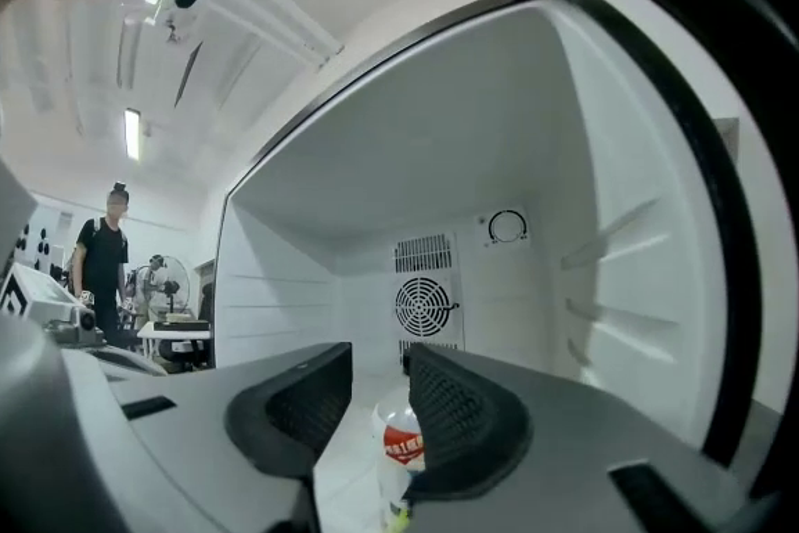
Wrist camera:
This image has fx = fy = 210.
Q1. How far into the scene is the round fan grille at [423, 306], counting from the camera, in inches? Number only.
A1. 11.2

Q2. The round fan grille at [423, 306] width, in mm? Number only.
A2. 82

